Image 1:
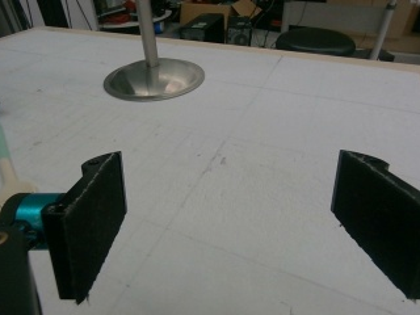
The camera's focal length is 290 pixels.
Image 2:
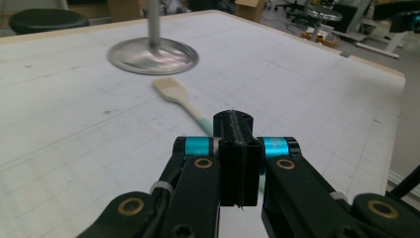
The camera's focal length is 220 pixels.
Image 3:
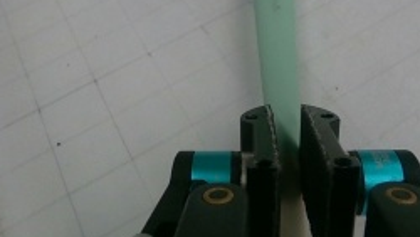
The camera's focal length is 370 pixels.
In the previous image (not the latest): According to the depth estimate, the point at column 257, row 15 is 279.9 cm from the camera.
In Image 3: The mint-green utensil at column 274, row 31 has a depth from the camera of 13.9 cm.
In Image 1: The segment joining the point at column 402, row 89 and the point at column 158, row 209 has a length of 35.2 cm.
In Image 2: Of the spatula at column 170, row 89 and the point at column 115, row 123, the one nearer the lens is the point at column 115, row 123.
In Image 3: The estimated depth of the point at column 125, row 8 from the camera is 16.8 cm.
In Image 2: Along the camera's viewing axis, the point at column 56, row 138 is 20.0 cm out.
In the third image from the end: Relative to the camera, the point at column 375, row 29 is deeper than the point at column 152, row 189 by 151.8 cm.
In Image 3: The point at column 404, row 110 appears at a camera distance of 12.3 cm.
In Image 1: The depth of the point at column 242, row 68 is 44.4 cm.
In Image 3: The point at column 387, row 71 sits 13.1 cm from the camera.
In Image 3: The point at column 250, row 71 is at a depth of 14.1 cm.
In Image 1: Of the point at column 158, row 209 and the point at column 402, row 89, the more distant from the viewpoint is the point at column 402, row 89.
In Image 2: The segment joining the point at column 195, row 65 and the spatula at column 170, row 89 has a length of 9.4 cm.
